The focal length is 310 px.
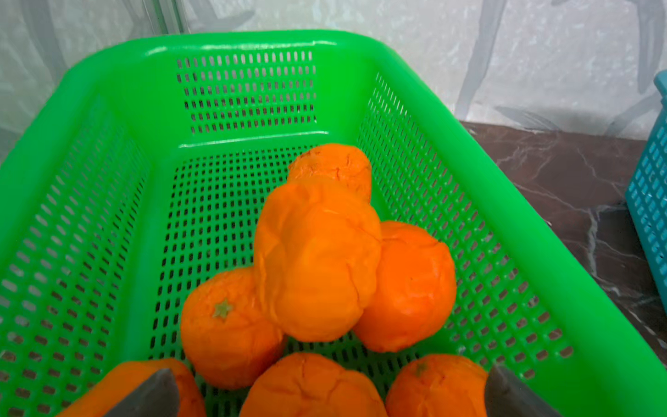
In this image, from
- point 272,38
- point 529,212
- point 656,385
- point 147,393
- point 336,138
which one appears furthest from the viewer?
point 336,138

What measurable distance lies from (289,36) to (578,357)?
1.014ft

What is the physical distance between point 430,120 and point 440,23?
22.4 centimetres

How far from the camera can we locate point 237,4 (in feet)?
1.24

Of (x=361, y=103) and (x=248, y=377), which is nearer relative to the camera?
(x=248, y=377)

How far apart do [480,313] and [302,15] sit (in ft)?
1.21

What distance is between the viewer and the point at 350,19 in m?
0.38

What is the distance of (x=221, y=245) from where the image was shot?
0.25m

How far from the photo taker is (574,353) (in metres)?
0.12

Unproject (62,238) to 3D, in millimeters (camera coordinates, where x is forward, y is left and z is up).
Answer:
(166, 148, -15)

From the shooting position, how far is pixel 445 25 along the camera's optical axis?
37.3 centimetres

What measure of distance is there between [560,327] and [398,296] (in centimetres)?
6.7

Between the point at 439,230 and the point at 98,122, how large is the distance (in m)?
0.25

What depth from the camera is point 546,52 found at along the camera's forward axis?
1.242 ft

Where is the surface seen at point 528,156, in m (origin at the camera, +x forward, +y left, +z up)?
(0.359, -0.224, 0.056)

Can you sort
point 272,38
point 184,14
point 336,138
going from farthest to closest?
point 184,14
point 336,138
point 272,38

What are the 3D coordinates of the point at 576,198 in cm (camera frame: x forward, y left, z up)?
(31.5, -24.5, 0.9)

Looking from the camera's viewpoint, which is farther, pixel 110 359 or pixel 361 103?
pixel 361 103

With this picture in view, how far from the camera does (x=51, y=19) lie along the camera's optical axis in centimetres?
25.7

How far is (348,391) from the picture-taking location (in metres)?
0.13

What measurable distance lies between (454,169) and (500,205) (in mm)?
37

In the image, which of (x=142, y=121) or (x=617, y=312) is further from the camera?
(x=142, y=121)

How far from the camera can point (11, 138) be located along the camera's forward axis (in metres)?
0.24
